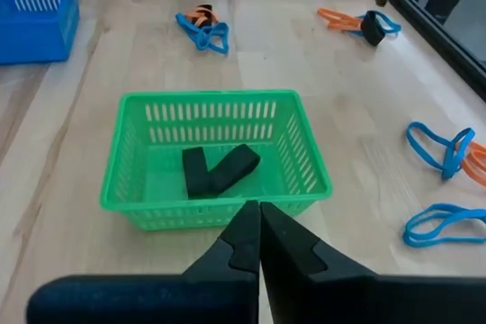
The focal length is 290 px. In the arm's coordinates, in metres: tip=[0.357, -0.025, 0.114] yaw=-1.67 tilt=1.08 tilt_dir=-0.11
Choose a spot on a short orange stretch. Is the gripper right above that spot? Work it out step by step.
Short orange stretch: pixel (342, 22)
Going straight down, the gripper lands at: (244, 304)
Offset right in the picture ≈ 0.160 m
Offset up in the picture ≈ 0.407 m
Picture right, in the arm's axes = (cos(yaw), sin(yaw)) = (cos(-1.67), sin(-1.67)) = (-0.099, -0.995)
Picture up, in the arm's axes = (-sin(yaw), cos(yaw)) = (0.995, -0.099)
Move = offset right · picture right + offset up · picture up = 0.160 · (-0.099, -0.995) + 0.407 · (0.995, -0.099) = (0.389, -0.199) m
Target = tip + move = (0.357, -0.025) + (0.389, -0.199) = (0.746, -0.224) m
Length of the move = √(0.389² + (-0.199)²) = 0.437 m
Lined up (within 0.02 m)? 0.437 ≥ 0.02, so no
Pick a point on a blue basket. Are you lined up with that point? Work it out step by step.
Blue basket: pixel (16, 31)
Going straight down, the gripper lands at: (244, 304)
Offset right in the picture ≈ -0.247 m
Offset up in the picture ≈ 0.256 m
Picture right, in the arm's axes = (cos(yaw), sin(yaw)) = (cos(-1.67), sin(-1.67)) = (-0.099, -0.995)
Picture up, in the arm's axes = (-sin(yaw), cos(yaw)) = (0.995, -0.099)
Move = offset right · picture right + offset up · picture up = -0.247 · (-0.099, -0.995) + 0.256 · (0.995, -0.099) = (0.279, 0.220) m
Target = tip + move = (0.357, -0.025) + (0.279, 0.220) = (0.636, 0.195) m
Length of the move = √(0.279² + 0.220²) = 0.355 m
Lined up (within 0.02 m)? 0.355 ≥ 0.02, so no
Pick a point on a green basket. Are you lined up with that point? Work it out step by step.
Green basket: pixel (170, 121)
Going straight down, the gripper lands at: (244, 304)
Offset right in the picture ≈ -0.067 m
Offset up in the picture ≈ 0.143 m
Picture right, in the arm's axes = (cos(yaw), sin(yaw)) = (cos(-1.67), sin(-1.67)) = (-0.099, -0.995)
Picture up, in the arm's axes = (-sin(yaw), cos(yaw)) = (0.995, -0.099)
Move = offset right · picture right + offset up · picture up = -0.067 · (-0.099, -0.995) + 0.143 · (0.995, -0.099) = (0.149, 0.053) m
Target = tip + move = (0.357, -0.025) + (0.149, 0.053) = (0.506, 0.028) m
Length of the move = √(0.149² + 0.053²) = 0.158 m
Lined up (within 0.02 m)? 0.158 ≥ 0.02, so no
